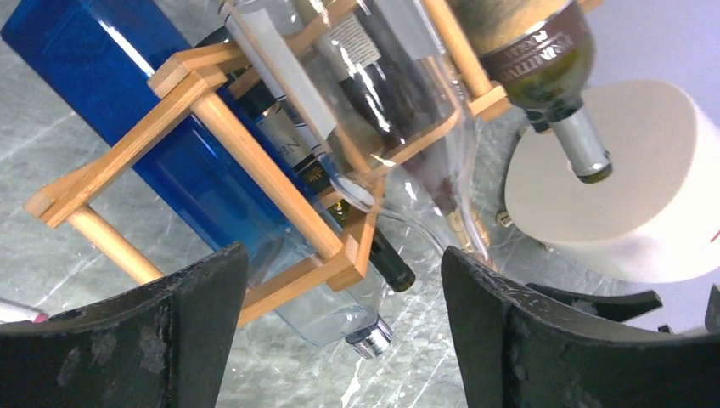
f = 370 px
Comparing distances from the fingertips to the blue bottle located at x=188, y=167 and to the rack located at x=211, y=110, the shorter one belongs to the rack.
